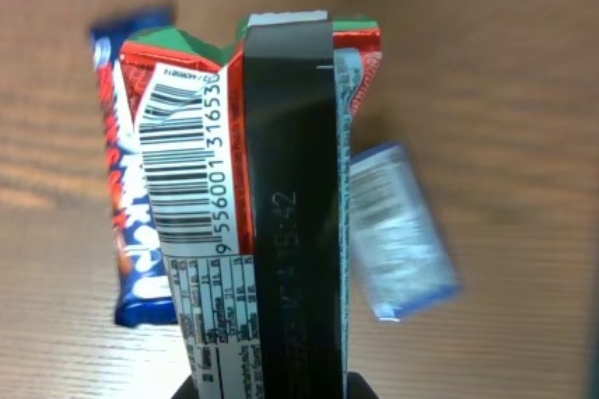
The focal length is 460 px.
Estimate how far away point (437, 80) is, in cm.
22.2
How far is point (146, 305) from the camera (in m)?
0.22
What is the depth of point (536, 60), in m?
0.22
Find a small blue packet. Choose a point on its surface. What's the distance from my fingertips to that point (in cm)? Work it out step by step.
Where the fingertips would meet: at (268, 396), depth ~ 9.5 cm
Small blue packet: at (403, 262), depth ~ 20.8 cm
Forward = object depth - fingertip depth = 20.8 - 9.5 = 11.3 cm
Right of the fingertips ~ 6.1 cm
Down from the fingertips ~ -2.2 cm
Distance = sqrt(forward**2 + right**2 + down**2) = sqrt(11.3**2 + 6.1**2 + (-2.2)**2) = 13.0 cm
